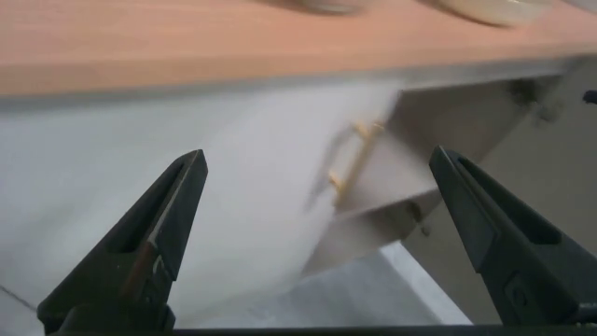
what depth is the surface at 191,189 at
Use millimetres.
112 mm.

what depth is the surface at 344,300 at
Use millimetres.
857 mm.

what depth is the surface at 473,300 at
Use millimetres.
742 mm.

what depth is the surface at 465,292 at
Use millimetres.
750 mm.

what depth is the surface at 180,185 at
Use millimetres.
100 mm.

